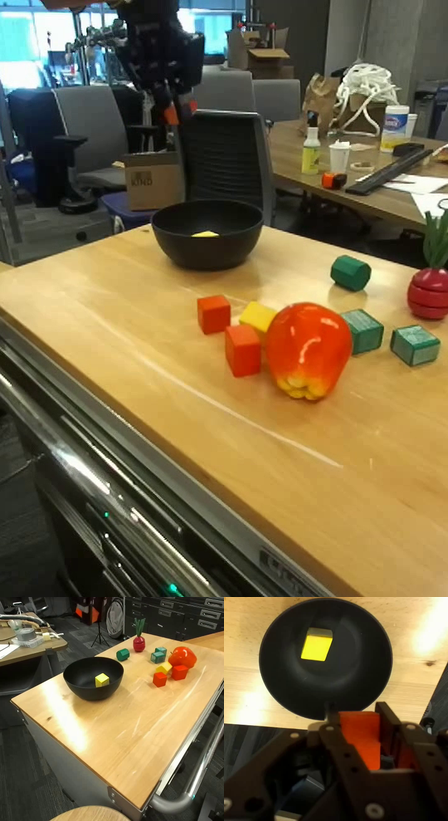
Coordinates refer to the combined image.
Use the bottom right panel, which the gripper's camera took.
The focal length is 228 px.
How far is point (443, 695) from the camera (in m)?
1.449
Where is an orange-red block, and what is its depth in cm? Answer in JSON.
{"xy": [361, 734], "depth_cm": 14.7}
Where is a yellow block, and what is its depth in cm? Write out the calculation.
Location: (317, 648)
Edge pixels: (313, 660), (321, 628)
Apparent size = √((321 − 313)² + (660 − 628)²) = 33 px
Physical size ≈ 4.6 cm
Depth = focal length × physical size ÷ apparent size = 228 × 4.6 ÷ 33 = 31.8 cm
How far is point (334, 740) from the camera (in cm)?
11.3
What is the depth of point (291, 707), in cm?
33.5
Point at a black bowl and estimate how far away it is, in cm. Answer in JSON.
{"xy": [283, 687], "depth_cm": 33.9}
